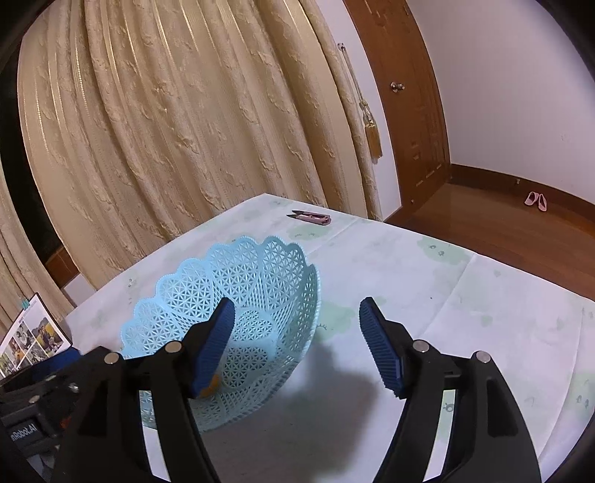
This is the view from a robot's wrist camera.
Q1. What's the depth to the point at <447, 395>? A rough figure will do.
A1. 100 millimeters.

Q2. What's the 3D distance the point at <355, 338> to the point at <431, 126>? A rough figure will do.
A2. 1973 millimeters.

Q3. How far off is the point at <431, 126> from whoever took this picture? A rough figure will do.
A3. 1454 millimeters.

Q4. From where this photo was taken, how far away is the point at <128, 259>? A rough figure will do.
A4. 574 millimeters.

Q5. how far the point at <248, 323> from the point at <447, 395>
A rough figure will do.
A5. 190 millimeters.

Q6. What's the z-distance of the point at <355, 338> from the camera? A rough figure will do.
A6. 169 millimeters.

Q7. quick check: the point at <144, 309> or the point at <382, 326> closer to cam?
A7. The point at <382, 326>.

